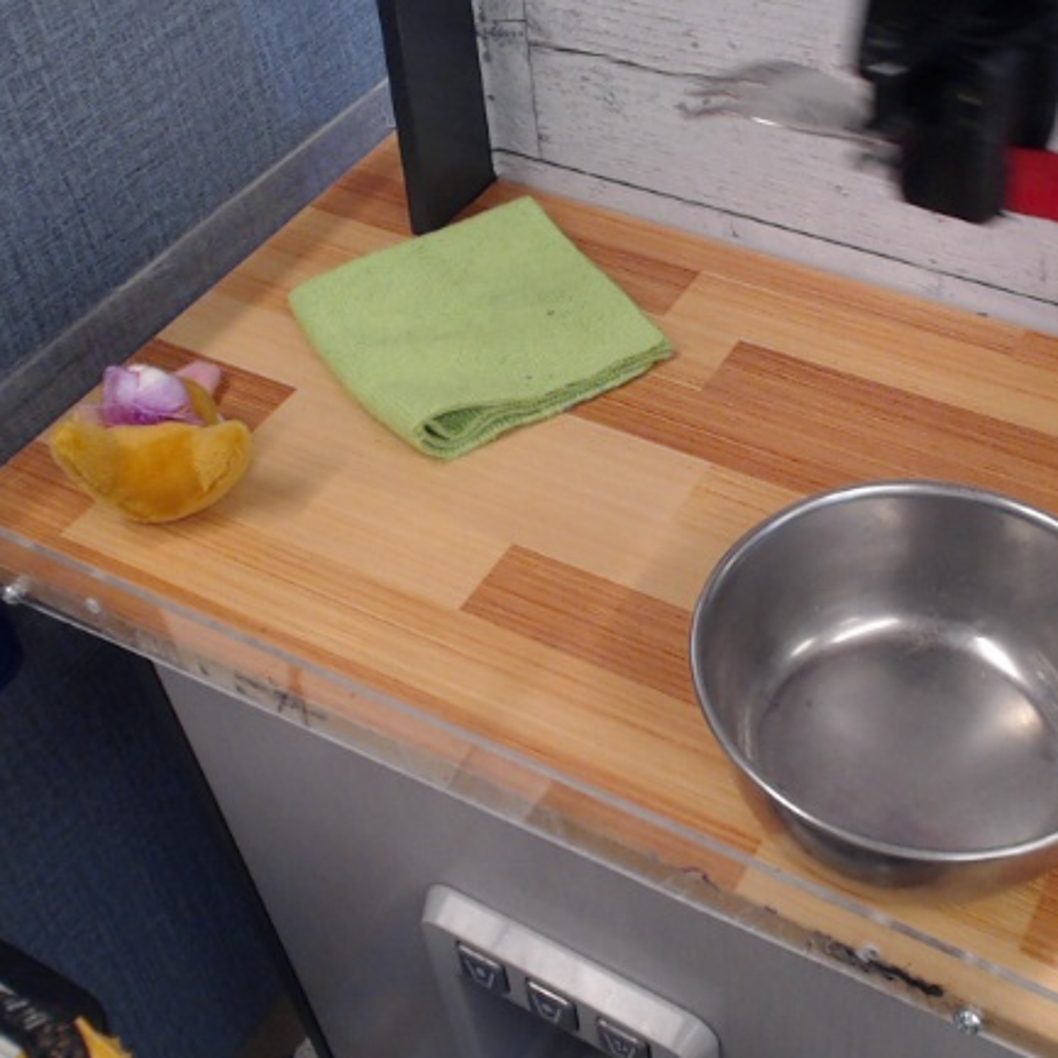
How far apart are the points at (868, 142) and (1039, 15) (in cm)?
6.1
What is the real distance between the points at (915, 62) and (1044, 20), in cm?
6.3
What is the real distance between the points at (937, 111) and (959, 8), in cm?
2.3
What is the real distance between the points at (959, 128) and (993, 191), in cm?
2.2
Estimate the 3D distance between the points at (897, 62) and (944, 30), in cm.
1.4
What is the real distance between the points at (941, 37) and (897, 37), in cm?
0.9
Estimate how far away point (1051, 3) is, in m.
0.339
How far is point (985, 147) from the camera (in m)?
0.331
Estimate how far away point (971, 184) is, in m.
0.344
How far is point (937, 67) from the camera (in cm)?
32.1
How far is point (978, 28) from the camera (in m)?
0.330
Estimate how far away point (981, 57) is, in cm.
31.7
